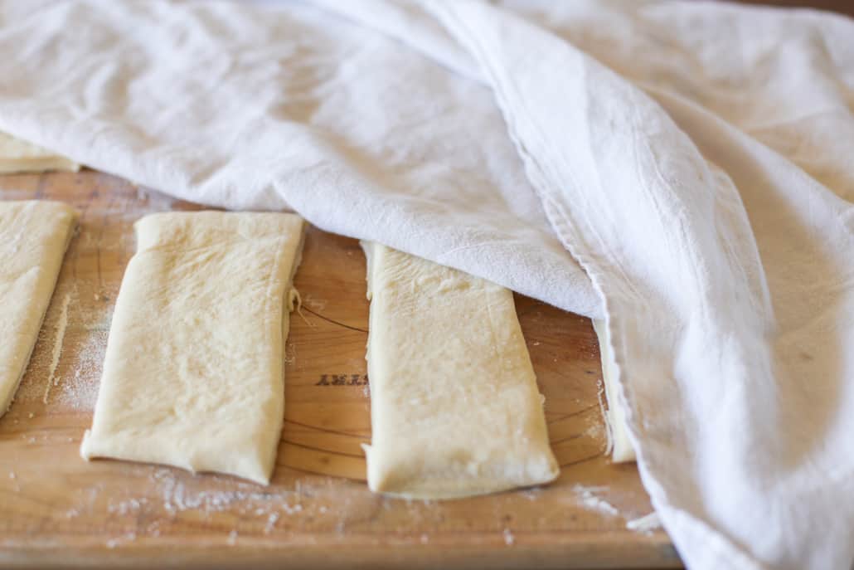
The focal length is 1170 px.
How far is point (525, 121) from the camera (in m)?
0.568
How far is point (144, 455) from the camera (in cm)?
44.7
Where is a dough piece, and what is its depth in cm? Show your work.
Pixel: (201, 345)
Edge pixels: (170, 463), (231, 215)
Span in pixels = √((231 − 170)² + (463 − 215)²) = 255 px
Actual span ≈ 10.5 cm
Distance = focal length × actual span ÷ span in pixels = 1170 × 10.5 ÷ 255 = 48.2 cm
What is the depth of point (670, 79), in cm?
62.8
